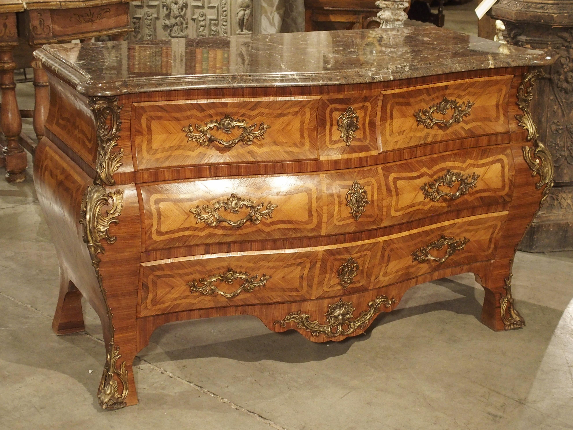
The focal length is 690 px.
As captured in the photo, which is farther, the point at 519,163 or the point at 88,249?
the point at 519,163

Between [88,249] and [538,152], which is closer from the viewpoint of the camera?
[88,249]

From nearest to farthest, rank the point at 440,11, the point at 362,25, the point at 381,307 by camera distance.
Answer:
the point at 381,307 < the point at 362,25 < the point at 440,11

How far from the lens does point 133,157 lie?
2209mm

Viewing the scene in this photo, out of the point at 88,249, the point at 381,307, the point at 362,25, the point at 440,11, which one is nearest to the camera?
the point at 88,249

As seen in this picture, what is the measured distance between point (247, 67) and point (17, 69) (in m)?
3.29

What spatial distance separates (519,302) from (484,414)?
0.94 m

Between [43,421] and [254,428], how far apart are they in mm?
727

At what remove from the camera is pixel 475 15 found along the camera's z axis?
35.6 feet

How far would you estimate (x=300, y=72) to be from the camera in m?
2.29

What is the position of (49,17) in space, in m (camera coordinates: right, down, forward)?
(-1.45, -1.21, 4.25)

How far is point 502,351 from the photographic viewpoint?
9.47ft

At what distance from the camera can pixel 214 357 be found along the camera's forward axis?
2785mm

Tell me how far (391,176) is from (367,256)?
304mm

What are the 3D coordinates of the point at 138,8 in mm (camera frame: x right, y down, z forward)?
(-1247, -1745, 5867)

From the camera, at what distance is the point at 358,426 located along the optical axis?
240cm

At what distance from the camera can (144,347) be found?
8.94 feet

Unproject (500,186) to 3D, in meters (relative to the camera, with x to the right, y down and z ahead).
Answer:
(0.85, -0.11, 2.75)

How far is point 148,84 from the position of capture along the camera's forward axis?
2.13m

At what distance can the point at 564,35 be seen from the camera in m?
3.59

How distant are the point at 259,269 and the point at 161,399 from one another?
604 millimetres

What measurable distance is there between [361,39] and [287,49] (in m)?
0.40

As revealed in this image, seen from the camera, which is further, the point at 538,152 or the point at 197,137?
the point at 538,152
